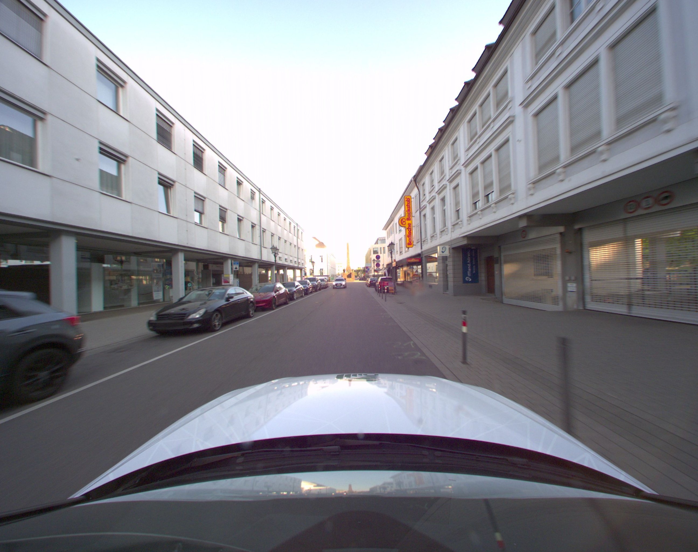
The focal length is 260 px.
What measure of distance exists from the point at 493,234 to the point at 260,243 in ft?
76.2

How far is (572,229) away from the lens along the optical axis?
1025 cm

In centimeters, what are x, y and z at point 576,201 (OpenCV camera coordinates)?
(718, -232, 843)

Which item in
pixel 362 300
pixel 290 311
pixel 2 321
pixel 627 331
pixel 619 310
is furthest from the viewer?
pixel 362 300

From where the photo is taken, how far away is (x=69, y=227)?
31.8 feet

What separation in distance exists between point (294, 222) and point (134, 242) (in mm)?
33972

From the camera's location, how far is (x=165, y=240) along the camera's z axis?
1448cm

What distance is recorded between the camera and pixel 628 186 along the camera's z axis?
23.2 ft

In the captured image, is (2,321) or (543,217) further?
(543,217)

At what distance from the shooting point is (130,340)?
754 cm

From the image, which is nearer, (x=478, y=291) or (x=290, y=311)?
(x=290, y=311)

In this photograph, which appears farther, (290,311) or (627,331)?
(290,311)

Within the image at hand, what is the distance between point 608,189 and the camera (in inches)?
288

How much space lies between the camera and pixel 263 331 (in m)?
7.75

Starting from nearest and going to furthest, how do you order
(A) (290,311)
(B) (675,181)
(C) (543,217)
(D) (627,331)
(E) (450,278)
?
(D) (627,331), (B) (675,181), (C) (543,217), (A) (290,311), (E) (450,278)

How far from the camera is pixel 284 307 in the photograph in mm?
14513

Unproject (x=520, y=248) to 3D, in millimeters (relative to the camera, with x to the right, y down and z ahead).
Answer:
(8689, -1343, 13609)

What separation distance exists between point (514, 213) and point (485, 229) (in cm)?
287

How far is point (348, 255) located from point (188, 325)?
7176 centimetres

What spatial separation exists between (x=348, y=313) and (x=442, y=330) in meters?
4.83

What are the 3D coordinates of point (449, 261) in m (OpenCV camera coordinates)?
(6.83, -0.94, 18.65)

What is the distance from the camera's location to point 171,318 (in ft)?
24.2

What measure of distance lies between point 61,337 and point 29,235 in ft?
33.4
